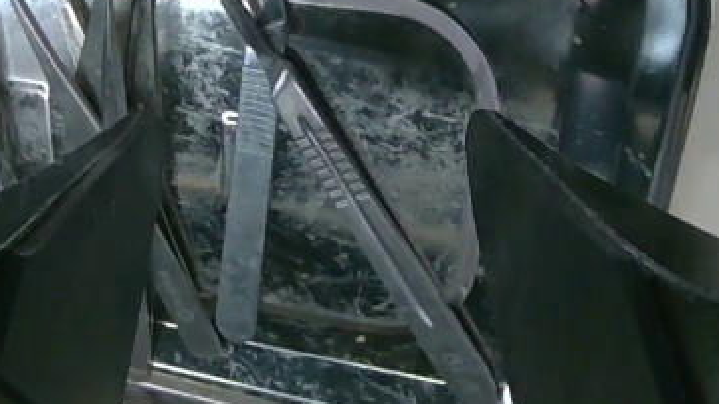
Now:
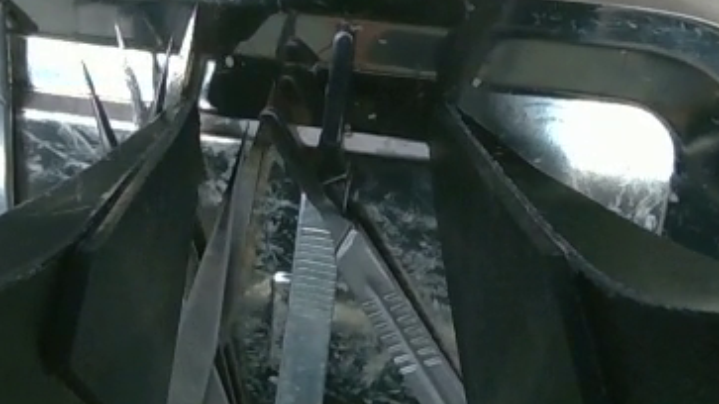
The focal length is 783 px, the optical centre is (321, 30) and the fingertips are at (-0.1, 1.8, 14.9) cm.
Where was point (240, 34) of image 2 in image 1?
out of view
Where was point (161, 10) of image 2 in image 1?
out of view
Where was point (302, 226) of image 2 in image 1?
[244, 70]
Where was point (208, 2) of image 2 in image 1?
out of view
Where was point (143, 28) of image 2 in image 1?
out of view
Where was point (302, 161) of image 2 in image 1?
[244, 11]
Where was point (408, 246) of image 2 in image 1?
[338, 88]
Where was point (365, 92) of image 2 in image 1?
out of view
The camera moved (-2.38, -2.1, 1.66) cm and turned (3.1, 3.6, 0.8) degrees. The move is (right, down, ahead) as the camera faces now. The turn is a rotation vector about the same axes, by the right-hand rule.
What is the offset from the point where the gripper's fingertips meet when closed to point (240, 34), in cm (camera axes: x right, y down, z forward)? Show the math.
Match in image 1: out of view, so can't triangulate
Depth ≈ 14.9 cm
Right of the camera = (x − centre x) × depth / focal length = (240 − 321) × 14.9 / 783 = -1.5 cm
Down from the camera = (y − centre y) × depth / focal length = (34 − 30) × 14.9 / 783 = 0.1 cm
From the fingertips = (right, down, depth) − fingertips = (-1.5, 0.1, 14.9) − (-0.1, 1.8, 14.9) = (-1.4, -1.7, 0.0) cm
Between the fingers? maybe
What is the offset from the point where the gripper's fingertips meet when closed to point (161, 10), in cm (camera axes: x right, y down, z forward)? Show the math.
Match in image 1: out of view, so can't triangulate
Depth ≈ 15.0 cm
Right of the camera = (x − centre x) × depth / focal length = (161 − 321) × 15.0 / 783 = -3.1 cm
Down from the camera = (y − centre y) × depth / focal length = (10 − 30) × 15.0 / 783 = -0.4 cm
From the fingertips = (right, down, depth) − fingertips = (-3.1, -0.4, 15.0) − (-0.1, 1.8, 14.9) = (-3.0, -2.2, 0.1) cm
Between the fingers? no
